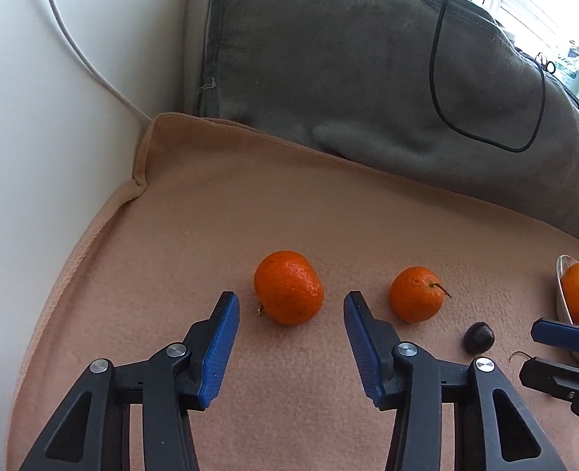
**does the spot at pixel [222, 238] sit further than 40 cm away from the lens**
no

**How far back from the lens is the spot at pixel [147, 312]? In cm, please.**
roughly 13.5 cm

**In this image, which is closer: the spot at pixel [164, 112] or the spot at pixel [476, 198]?**
the spot at pixel [164, 112]

**How far are the spot at pixel [425, 255] and the spot at pixel [476, 198] from each other? In cm, please.**
roughly 12.8 cm

**How much is the distance from the spot at pixel [222, 238] to the spot at pixel [438, 250]? In cm, please.**
roughly 17.9 cm

**What depth would a depth sensor at the camera report for the spot at pixel [425, 255]? In cm, please.**
roughly 20.6 cm

**Please estimate how far the spot at pixel [147, 312] lies from the spot at pixel [164, 112]. In cm, please.**
roughly 17.6 cm

**At what distance from the camera does the spot at pixel [436, 369] appear? In cm, please.**
roughly 6.4 cm

